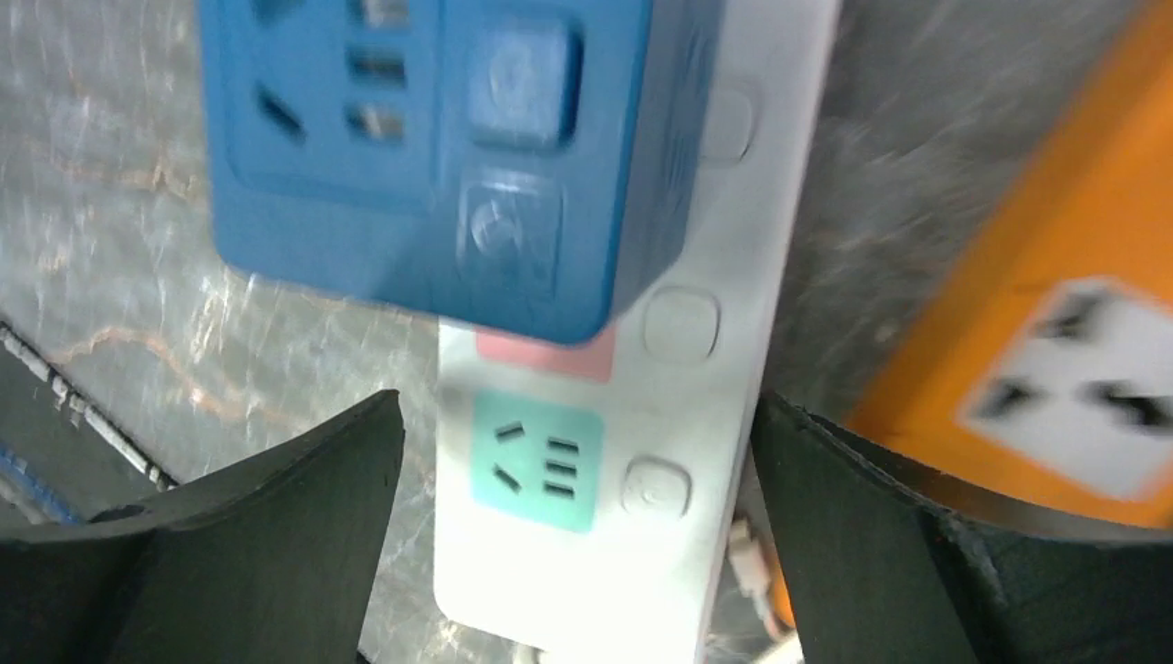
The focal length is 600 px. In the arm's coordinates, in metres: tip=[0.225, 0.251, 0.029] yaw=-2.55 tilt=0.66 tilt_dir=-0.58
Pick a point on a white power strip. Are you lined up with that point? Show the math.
White power strip: at (596, 432)
Where the gripper would land if lowered straight down: (577, 401)
Gap right in the image ≈ 0.007 m
Gap up in the image ≈ -0.004 m
Image right, in the arm's axes = (cos(yaw), sin(yaw)) = (cos(-2.55), sin(-2.55)) = (-0.830, -0.558)
Image up, in the arm's axes = (-sin(yaw), cos(yaw)) = (0.558, -0.830)
Move = gap right × image right + gap up × image up = 0.007 × (-0.830, -0.558) + (-0.004) × (0.558, -0.830) = (-0.008, -0.001) m
Target = tip + move = (0.225, 0.251) + (-0.008, -0.001) = (0.217, 0.250) m
Distance to move = √((-0.008)² + (-0.001)²) = 0.008 m
Lined up (within 0.02 m)? 0.008 < 0.02, so yes
